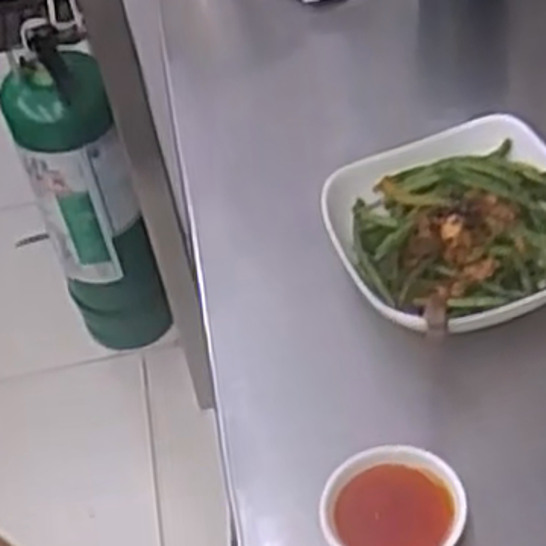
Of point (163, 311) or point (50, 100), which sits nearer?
point (50, 100)

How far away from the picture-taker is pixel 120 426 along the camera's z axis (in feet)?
5.672

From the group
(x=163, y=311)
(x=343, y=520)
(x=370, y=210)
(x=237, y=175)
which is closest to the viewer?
(x=343, y=520)

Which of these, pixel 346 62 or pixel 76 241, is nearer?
pixel 346 62

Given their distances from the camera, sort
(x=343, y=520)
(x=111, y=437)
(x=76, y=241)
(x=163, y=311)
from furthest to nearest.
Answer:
(x=111, y=437) > (x=163, y=311) > (x=76, y=241) > (x=343, y=520)

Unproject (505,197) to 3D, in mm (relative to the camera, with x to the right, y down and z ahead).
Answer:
(142, -46, 638)

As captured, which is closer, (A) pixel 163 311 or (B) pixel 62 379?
(A) pixel 163 311

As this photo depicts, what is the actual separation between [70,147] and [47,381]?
637 mm

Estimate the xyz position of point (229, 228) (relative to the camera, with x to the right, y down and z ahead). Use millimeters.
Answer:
(-46, -48, 1146)

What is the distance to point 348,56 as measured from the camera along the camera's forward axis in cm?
96.3

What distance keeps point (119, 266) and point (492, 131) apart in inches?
30.98

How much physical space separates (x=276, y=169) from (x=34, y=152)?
0.315m

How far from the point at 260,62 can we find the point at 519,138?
14.85 inches

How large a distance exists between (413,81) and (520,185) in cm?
34.3

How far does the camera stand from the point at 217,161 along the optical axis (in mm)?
1105

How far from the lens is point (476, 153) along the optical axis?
673 mm

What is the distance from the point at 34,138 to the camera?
48.54 inches

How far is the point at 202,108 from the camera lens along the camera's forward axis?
3.488ft

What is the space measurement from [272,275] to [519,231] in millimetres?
551

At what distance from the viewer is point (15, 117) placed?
4.067 ft

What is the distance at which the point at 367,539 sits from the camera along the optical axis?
1.759 feet

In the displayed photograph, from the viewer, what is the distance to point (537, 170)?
0.659 meters

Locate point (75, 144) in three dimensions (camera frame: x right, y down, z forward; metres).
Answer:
(-0.223, -0.144, 1.215)
